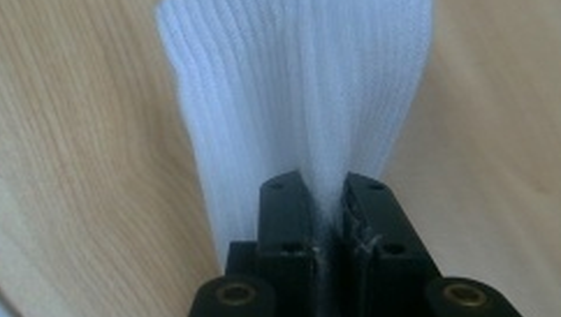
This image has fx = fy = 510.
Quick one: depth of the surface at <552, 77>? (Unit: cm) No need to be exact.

The surface at <552, 77> sits about 19 cm away.

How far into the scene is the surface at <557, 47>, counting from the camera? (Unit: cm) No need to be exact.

About 19 cm.

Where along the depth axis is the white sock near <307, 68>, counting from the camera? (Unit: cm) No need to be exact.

I'd estimate 12 cm.

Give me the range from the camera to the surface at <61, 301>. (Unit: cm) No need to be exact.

I'd estimate 15 cm.

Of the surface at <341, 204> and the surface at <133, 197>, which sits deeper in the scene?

That's the surface at <133, 197>.

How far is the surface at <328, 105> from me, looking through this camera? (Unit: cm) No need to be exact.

I'd estimate 12 cm.

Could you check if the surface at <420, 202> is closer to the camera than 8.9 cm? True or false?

false

